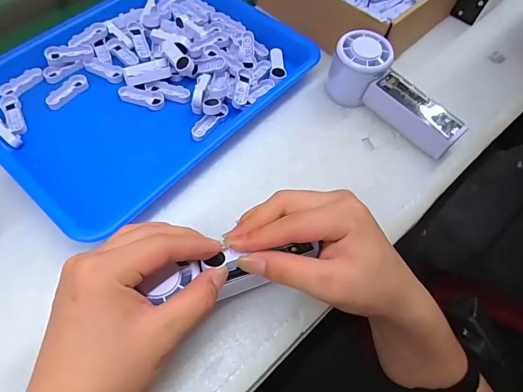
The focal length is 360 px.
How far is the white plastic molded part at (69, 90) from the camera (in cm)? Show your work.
Edges: (47, 105), (86, 77)
True size: about 5.3 cm
Size in the image = sqrt((86 - 47)^2 + (105 - 77)^2) = 48 px
Distance = focal length * true size / size in the image = 360 * 5.3 / 48 = 39.8 cm
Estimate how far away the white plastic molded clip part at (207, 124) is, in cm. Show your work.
Edges: (192, 138), (226, 104)
True size: about 5.1 cm
Size in the image = sqrt((226 - 192)^2 + (138 - 104)^2) = 48 px
Distance = focal length * true size / size in the image = 360 * 5.1 / 48 = 38.2 cm
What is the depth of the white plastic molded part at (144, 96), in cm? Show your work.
Edges: (118, 94), (164, 102)
True size: about 5.2 cm
Size in the image = sqrt((164 - 118)^2 + (102 - 94)^2) = 47 px
Distance = focal length * true size / size in the image = 360 * 5.2 / 47 = 39.8 cm
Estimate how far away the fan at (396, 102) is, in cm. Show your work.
Edges: (336, 45), (444, 153)
True size: about 16.0 cm
Size in the image = sqrt((444 - 336)^2 + (153 - 45)^2) = 153 px
Distance = focal length * true size / size in the image = 360 * 16.0 / 153 = 37.6 cm
